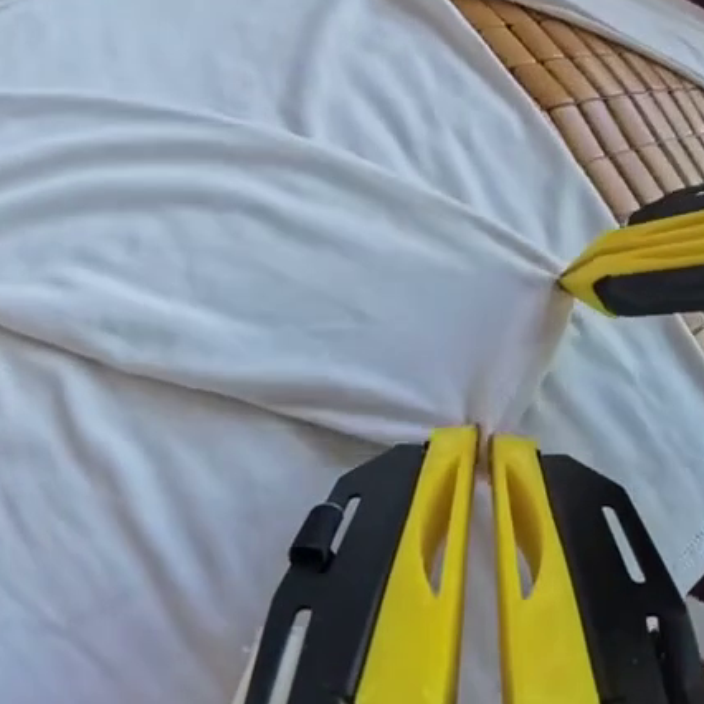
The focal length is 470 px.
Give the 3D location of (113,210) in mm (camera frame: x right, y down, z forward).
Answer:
(-127, -75, 232)

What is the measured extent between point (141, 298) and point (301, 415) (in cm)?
9.5

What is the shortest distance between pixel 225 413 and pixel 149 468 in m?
0.043

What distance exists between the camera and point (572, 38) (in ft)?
0.970

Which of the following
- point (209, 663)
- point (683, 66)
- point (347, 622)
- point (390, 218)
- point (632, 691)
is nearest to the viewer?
point (632, 691)

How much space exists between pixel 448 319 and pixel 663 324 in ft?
0.439

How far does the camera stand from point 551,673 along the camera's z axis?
0.053 metres

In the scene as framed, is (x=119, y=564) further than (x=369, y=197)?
No

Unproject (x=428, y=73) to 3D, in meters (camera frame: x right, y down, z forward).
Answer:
(0.038, -0.179, 0.272)

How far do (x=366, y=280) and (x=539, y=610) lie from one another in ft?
0.597

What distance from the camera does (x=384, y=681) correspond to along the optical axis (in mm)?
59

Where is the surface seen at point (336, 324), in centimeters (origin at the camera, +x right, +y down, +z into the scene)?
(-0.7, -1.3, 21.9)

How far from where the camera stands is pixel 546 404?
0.217 m

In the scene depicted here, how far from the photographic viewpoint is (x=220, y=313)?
21.8cm

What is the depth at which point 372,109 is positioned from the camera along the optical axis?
26.1 cm

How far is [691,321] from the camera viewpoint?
0.240 m

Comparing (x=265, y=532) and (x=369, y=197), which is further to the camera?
(x=369, y=197)

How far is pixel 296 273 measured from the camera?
0.740 ft

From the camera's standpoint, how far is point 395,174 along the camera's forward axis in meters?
0.245

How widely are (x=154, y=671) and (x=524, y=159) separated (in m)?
0.331

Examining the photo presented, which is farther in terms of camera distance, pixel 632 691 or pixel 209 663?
pixel 209 663

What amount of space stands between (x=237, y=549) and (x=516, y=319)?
0.172 m

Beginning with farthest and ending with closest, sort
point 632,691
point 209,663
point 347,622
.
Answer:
point 209,663 → point 347,622 → point 632,691
